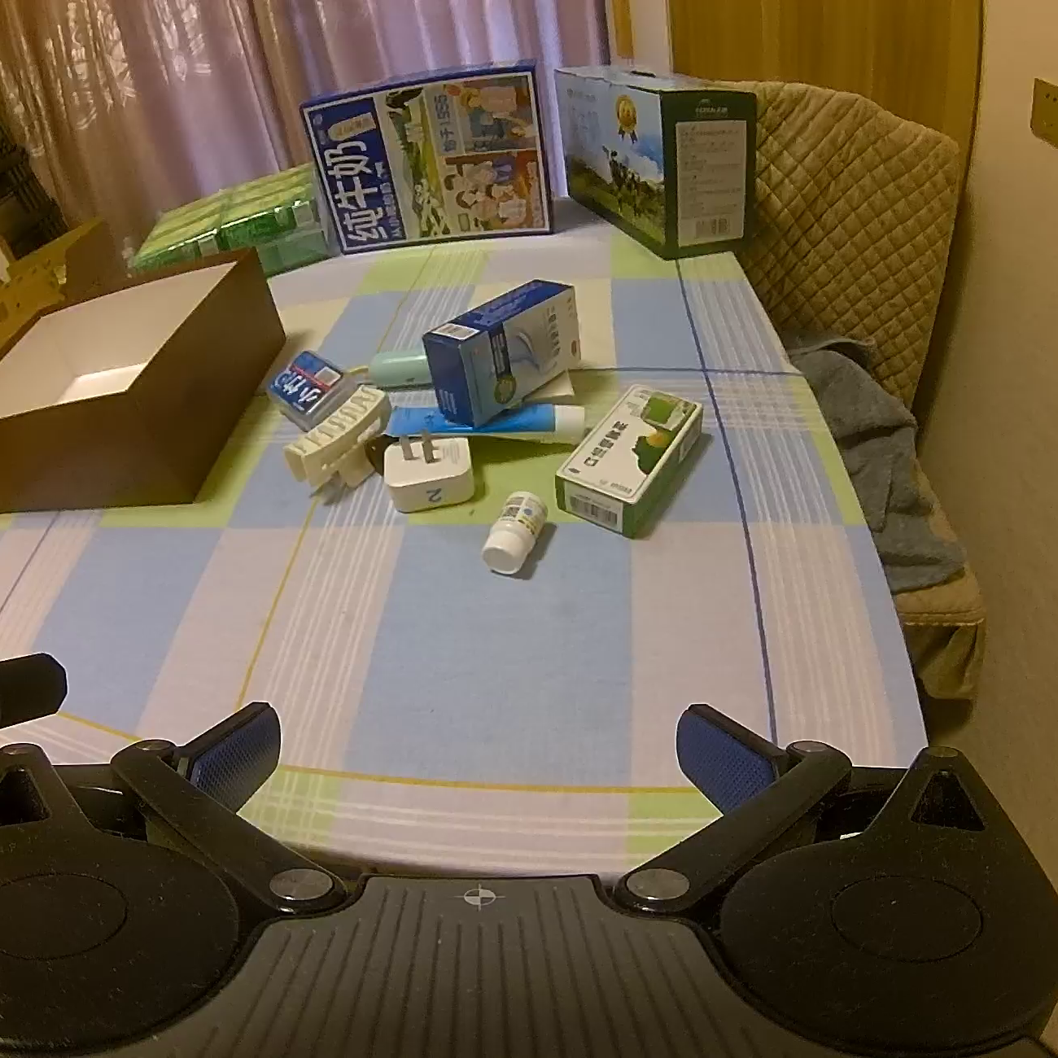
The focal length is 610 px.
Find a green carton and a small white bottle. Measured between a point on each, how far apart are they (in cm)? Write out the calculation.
Green carton: at (631, 461), depth ≈ 37.8 cm
Small white bottle: at (515, 534), depth ≈ 36.1 cm
Gap in the image plane ≈ 9.0 cm
Depth gap = 37.8 − 36.1 = 1.7 cm
Distance = √(gap in the image plane² + depth gap²) = √(9.0² + 1.7²) = 9.2 cm
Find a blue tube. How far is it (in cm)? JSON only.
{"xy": [499, 426], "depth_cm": 41.9}
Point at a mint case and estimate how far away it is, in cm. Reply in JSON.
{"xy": [400, 367], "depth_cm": 50.4}
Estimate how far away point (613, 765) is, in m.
0.29
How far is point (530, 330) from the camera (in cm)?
40.8
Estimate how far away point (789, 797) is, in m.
0.07
